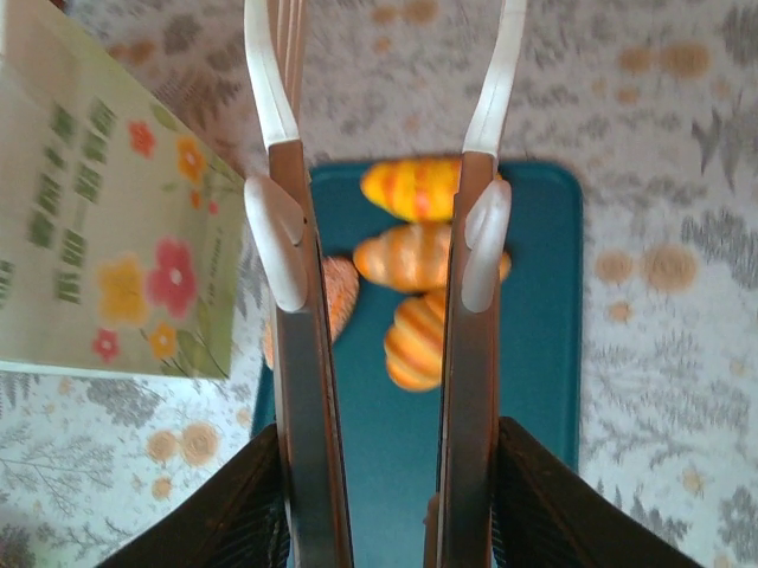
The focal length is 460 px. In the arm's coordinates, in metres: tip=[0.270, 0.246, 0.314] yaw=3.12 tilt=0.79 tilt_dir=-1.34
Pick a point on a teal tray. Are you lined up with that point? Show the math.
Teal tray: at (391, 425)
Going straight down, the gripper lands at: (478, 427)
Gap right in the image: about -0.071 m
Gap up in the image: about 0.002 m
Image right, in the arm's axes = (cos(yaw), sin(yaw)) = (cos(3.12), sin(3.12)) = (-1.000, 0.022)
Image up, in the arm's axes = (-sin(yaw), cos(yaw)) = (-0.022, -1.000)
Move = gap right * image right + gap up * image up = -0.071 * (-1.000, 0.022) + 0.002 * (-0.022, -1.000) = (0.071, -0.004) m
Target = tip + move = (0.270, 0.246) + (0.071, -0.004) = (0.341, 0.242) m
Distance to move = sqrt(0.071^2 + (-0.004)^2) = 0.071 m
Lined up (within 0.02 m)? 0.071 >= 0.02, so no
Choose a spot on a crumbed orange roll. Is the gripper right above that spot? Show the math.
Crumbed orange roll: at (404, 259)
Going straight down, the gripper lands at: (478, 427)
Gap right in the image: about -0.048 m
Gap up in the image: about 0.134 m
Image right, in the arm's axes = (cos(yaw), sin(yaw)) = (cos(3.12), sin(3.12)) = (-1.000, 0.022)
Image up, in the arm's axes = (-sin(yaw), cos(yaw)) = (-0.022, -1.000)
Move = gap right * image right + gap up * image up = -0.048 * (-1.000, 0.022) + 0.134 * (-0.022, -1.000) = (0.045, -0.135) m
Target = tip + move = (0.270, 0.246) + (0.045, -0.135) = (0.315, 0.111) m
Distance to move = sqrt(0.045^2 + (-0.135)^2) = 0.142 m
Lined up (within 0.02 m)? 0.142 >= 0.02, so no
